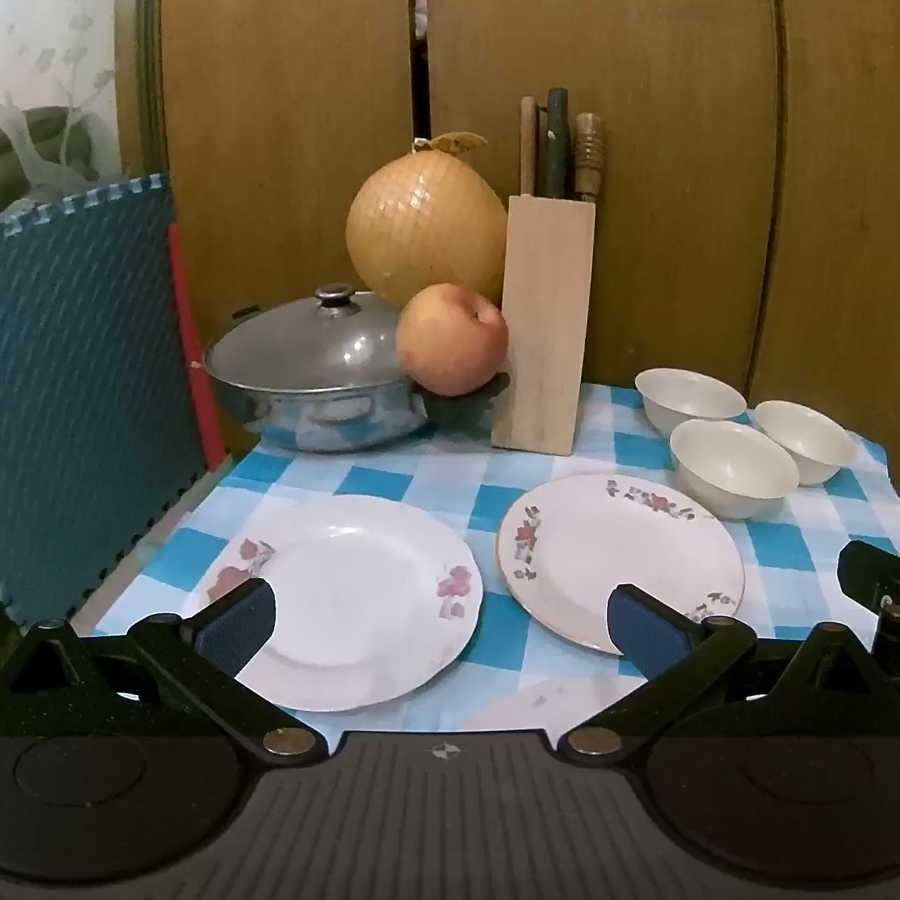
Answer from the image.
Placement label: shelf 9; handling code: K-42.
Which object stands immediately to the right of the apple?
The wooden knife block stands immediately to the right of the apple.
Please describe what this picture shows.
The picture shows a robotic gripper facing a table laid with a checked cloth, on which there are floral plates, pale bowls, a lidded metal pan, fruit and a knife block.
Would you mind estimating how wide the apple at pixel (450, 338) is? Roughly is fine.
That'd be about 3 inches.
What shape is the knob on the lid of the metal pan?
The knob on the lid is round.
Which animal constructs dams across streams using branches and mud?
The beaver.
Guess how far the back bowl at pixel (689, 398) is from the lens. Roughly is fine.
Estimated at 20 inches.
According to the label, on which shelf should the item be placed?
The item should be placed on shelf 9.
